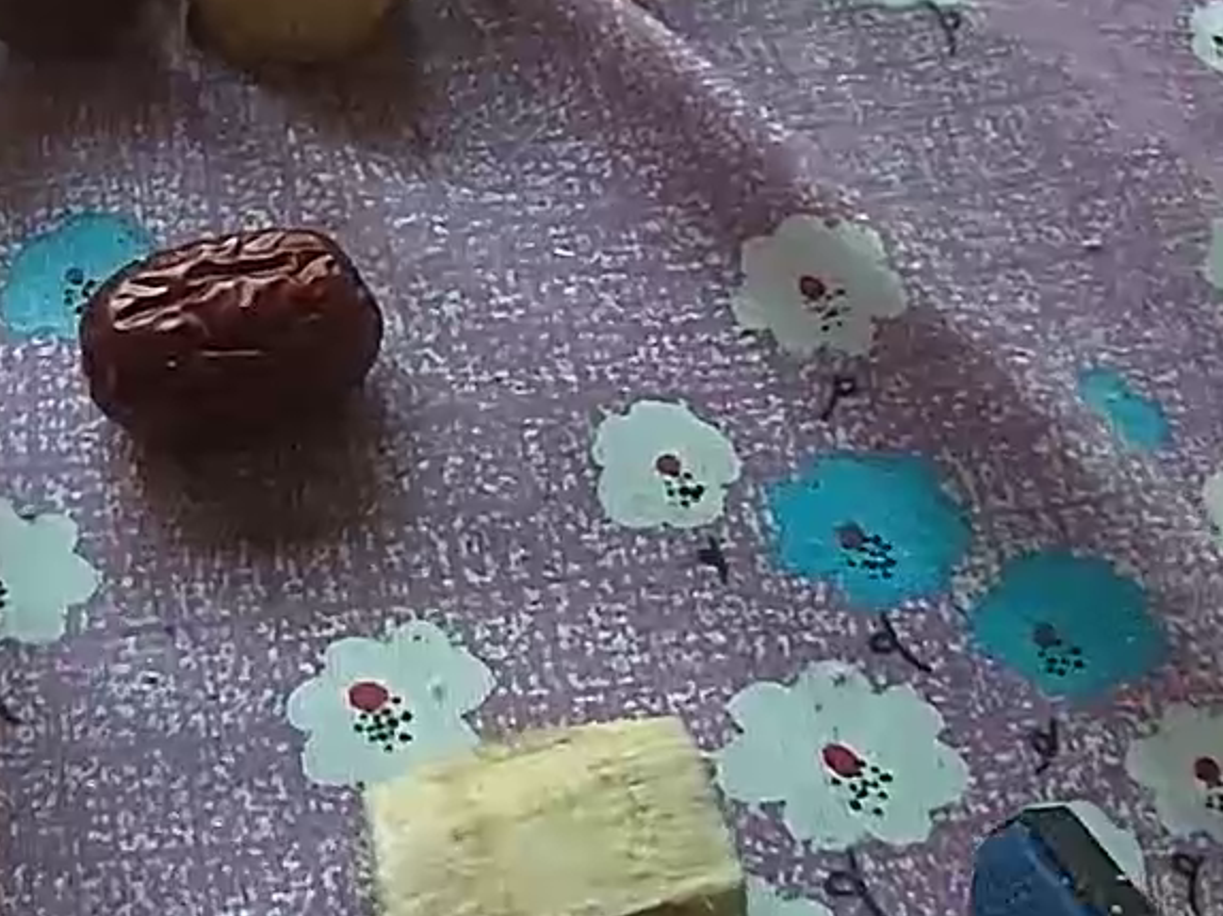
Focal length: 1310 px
Query: If someone accidentally deleted half the image and the red date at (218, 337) survived, which half went, left or right?
Result: right
Query: For a narrow frame that holds only half the photo, left or right, which half should go in so the red date is excluded?
Result: right
